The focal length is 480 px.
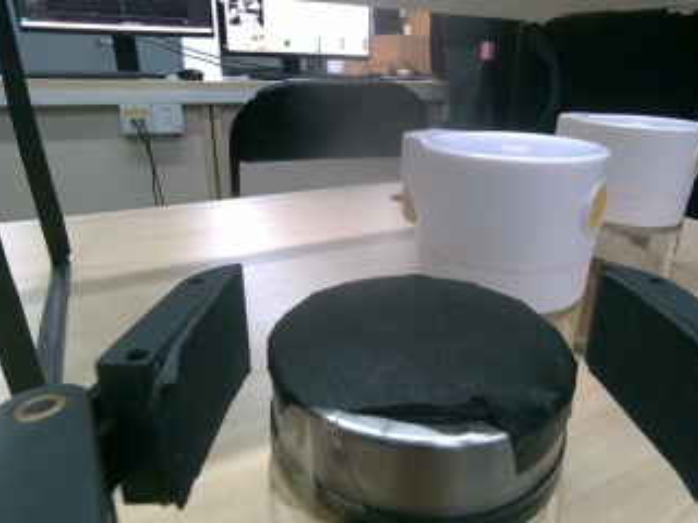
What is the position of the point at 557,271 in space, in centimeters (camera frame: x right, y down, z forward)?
(6.3, 0.3, 13.9)

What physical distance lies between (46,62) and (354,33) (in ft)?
9.011

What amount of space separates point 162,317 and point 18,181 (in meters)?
1.553

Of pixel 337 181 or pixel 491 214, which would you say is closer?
pixel 491 214

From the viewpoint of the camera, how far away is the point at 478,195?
5.26 inches

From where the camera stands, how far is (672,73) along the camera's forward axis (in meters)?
1.201

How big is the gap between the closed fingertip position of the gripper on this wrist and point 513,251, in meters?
0.042

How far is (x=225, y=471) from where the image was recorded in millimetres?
194

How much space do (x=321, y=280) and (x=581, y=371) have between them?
7.49 inches

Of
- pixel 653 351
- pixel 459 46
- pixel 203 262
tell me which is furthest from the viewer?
pixel 459 46

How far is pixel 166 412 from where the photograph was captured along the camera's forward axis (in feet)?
0.226

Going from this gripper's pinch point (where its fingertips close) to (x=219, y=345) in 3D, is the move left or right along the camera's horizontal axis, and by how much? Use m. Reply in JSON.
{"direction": "left", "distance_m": 0.039}

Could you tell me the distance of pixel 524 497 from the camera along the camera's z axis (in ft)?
0.235

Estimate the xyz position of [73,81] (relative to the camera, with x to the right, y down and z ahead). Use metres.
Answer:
(-0.756, -0.494, 1.327)

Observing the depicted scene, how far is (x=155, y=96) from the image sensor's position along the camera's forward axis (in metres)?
1.406

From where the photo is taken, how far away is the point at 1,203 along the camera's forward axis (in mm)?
1339

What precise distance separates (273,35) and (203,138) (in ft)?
1.766

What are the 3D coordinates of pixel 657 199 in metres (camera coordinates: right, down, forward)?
(0.147, -0.030, 0.218)

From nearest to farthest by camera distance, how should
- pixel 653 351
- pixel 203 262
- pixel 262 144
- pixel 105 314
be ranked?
pixel 653 351 → pixel 105 314 → pixel 203 262 → pixel 262 144

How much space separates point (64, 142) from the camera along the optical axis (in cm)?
135.4

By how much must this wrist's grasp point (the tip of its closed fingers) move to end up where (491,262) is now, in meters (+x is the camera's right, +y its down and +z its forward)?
(0.027, -0.007, 0.026)

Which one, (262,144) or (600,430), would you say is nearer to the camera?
(600,430)

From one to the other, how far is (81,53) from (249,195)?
286.4 cm

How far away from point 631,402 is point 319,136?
983 mm

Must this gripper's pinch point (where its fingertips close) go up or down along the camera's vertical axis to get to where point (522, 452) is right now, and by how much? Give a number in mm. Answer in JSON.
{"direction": "down", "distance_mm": 20}

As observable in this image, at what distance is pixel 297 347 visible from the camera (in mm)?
85

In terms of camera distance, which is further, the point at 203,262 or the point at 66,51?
the point at 66,51
